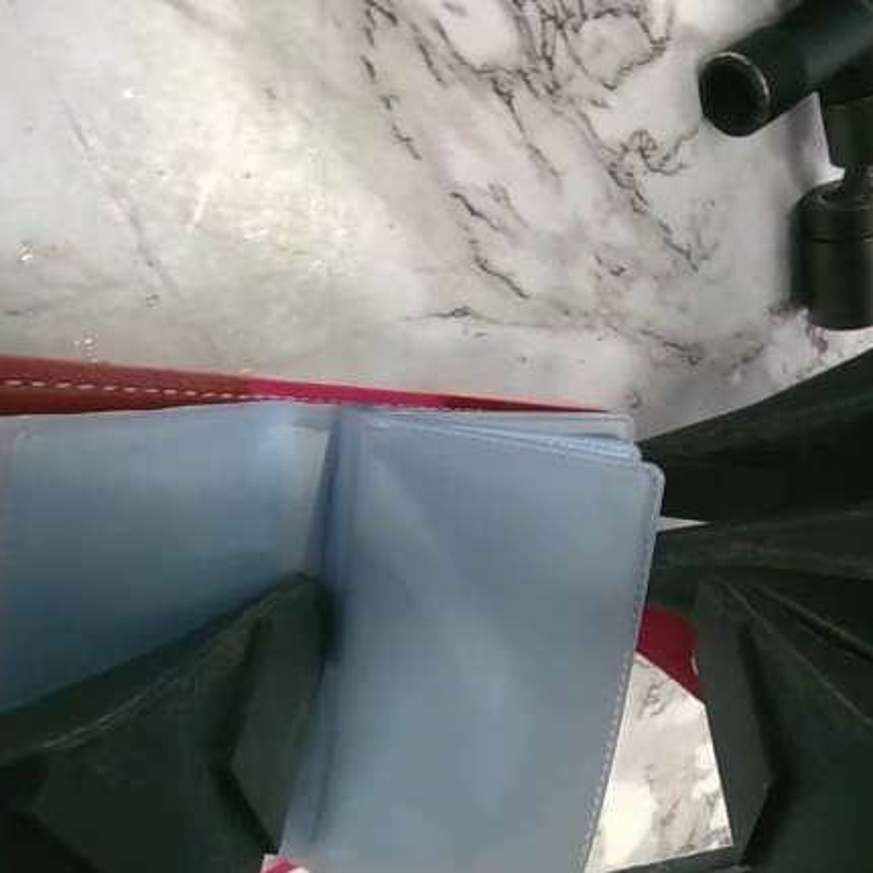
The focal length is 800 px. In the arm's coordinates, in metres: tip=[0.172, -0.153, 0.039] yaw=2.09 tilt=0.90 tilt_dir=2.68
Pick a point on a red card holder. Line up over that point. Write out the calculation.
Red card holder: pixel (130, 386)
Where the gripper would land: (506, 597)
Error right in the picture ≈ -0.048 m
Error up in the picture ≈ 0.045 m
Picture right, in the arm's axes = (cos(yaw), sin(yaw)) = (cos(2.09), sin(2.09)) = (-0.496, 0.868)
Picture up, in the arm's axes = (-sin(yaw), cos(yaw)) = (-0.868, -0.496)
Move = error right × picture right + error up × picture up = -0.048 × (-0.496, 0.868) + 0.045 × (-0.868, -0.496) = (-0.015, -0.064) m
Goal = tip + move = (0.172, -0.153) + (-0.015, -0.064) = (0.157, -0.217) m
Length of the move = √((-0.015)² + (-0.064)²) = 0.066 m
Lined up to begin with (within 0.02 m)? 0.066 ≥ 0.02, so no
